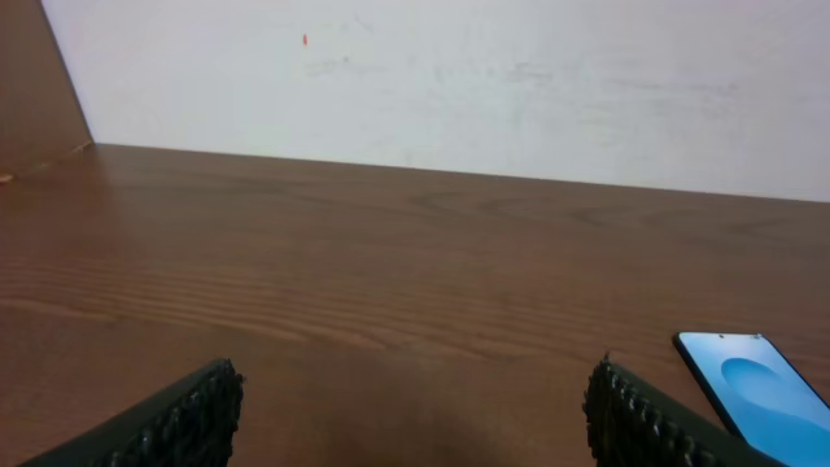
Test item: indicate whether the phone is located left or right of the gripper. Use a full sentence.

To reach the phone, the hand has to go right.

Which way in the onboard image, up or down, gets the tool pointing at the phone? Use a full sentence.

For the fingers to point right at the phone, the wrist-cam view says move down.

